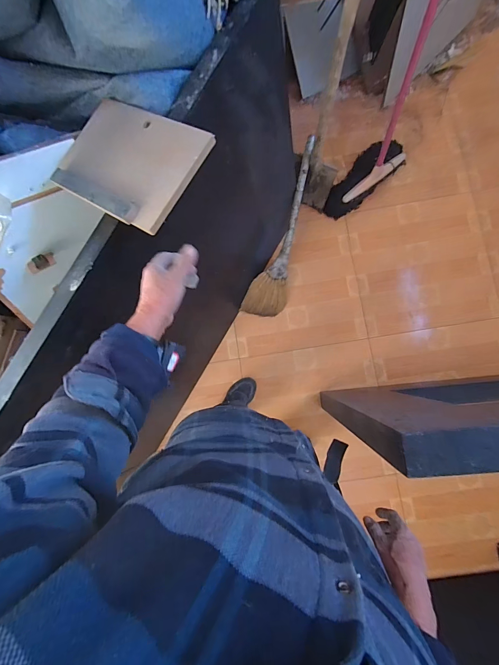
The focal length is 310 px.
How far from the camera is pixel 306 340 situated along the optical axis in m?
1.48

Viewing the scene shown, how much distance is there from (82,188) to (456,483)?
5.813ft

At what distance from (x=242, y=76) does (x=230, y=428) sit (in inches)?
30.07

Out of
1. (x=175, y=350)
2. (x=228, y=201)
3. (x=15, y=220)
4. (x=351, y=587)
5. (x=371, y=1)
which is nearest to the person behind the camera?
(x=351, y=587)

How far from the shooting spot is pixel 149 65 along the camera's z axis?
0.61m

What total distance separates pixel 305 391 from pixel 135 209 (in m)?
1.13

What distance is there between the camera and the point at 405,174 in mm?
1490

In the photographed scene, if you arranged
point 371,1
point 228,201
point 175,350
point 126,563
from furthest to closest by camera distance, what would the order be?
point 371,1
point 228,201
point 175,350
point 126,563

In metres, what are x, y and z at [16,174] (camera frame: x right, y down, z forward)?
(-0.494, -0.335, 0.662)

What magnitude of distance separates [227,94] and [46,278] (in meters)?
0.66

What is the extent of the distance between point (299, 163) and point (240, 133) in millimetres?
571

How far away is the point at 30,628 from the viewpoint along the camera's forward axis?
124 mm

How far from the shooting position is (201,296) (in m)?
1.21

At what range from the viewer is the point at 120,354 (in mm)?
397

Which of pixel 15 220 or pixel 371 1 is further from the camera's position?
pixel 371 1

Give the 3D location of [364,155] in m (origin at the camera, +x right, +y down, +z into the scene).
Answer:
(0.540, -0.827, 1.460)

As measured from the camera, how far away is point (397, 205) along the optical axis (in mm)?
1488

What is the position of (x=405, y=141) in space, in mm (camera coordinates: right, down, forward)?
(750, -921, 1505)

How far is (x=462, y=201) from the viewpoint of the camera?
1466mm

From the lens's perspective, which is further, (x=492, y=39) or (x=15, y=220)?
(x=492, y=39)

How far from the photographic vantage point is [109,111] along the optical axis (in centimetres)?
66.1

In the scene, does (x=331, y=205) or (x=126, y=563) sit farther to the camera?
(x=331, y=205)

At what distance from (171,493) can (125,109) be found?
2.427 ft
